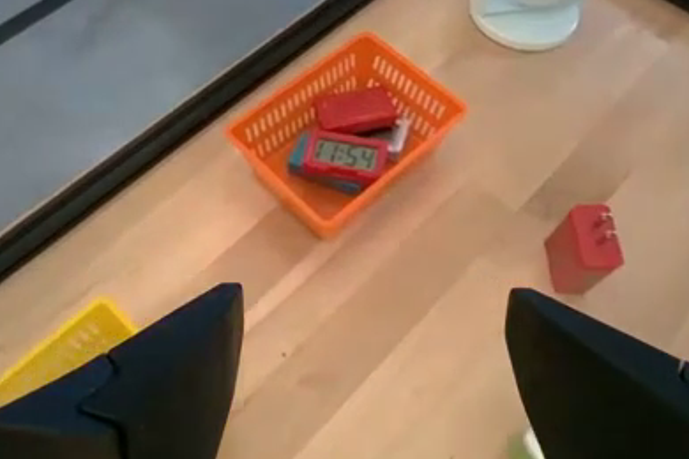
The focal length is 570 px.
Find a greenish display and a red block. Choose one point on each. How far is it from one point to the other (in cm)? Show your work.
Greenish display: pixel (336, 152), depth ≈ 44.3 cm
Red block: pixel (583, 246), depth ≈ 38.2 cm
Gap in the image plane ≈ 17.8 cm
Depth gap = 44.3 - 38.2 = 6.1 cm
Total distance = √(gap in the image plane² + depth gap²) = √(17.8² + 6.1²) = 18.8 cm
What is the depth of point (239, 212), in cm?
45.2
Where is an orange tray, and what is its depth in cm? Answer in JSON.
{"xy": [363, 64], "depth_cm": 48.5}
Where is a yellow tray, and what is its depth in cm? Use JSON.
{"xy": [99, 327], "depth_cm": 36.3}
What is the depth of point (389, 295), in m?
0.42
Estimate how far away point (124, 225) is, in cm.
44.5
